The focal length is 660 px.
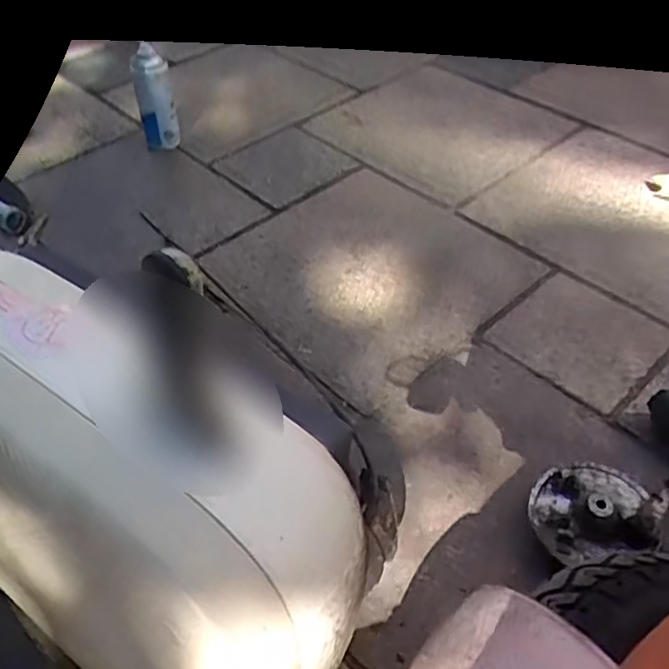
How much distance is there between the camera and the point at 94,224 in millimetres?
1059

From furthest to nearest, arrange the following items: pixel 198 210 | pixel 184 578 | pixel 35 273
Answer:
1. pixel 198 210
2. pixel 35 273
3. pixel 184 578

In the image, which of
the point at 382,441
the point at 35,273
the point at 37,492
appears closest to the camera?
the point at 37,492

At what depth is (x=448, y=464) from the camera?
0.763 metres

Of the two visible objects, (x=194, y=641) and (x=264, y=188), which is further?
(x=264, y=188)

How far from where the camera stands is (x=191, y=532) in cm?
38.7

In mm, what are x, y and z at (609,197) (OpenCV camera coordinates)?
(454, -226, 1094)

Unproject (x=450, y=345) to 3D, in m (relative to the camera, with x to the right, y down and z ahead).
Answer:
(0.155, 0.015, 0.888)

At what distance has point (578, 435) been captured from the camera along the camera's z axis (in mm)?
794

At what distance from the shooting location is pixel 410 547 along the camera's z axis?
0.698m

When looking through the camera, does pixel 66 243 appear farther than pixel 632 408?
Yes

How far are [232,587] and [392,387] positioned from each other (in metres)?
0.481

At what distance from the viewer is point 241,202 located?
1.120 m

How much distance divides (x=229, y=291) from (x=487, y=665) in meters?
0.648

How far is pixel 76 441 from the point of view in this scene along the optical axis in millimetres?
417

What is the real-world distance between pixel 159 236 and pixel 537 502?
2.235 feet

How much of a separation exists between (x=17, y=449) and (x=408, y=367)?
0.511m

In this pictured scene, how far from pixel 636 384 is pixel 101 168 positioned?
0.972 metres

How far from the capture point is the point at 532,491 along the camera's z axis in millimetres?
687

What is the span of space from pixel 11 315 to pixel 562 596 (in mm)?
449

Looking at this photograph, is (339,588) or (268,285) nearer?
(339,588)

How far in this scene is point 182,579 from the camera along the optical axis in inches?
14.54

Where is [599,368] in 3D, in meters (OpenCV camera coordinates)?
(0.341, 0.043, 0.854)
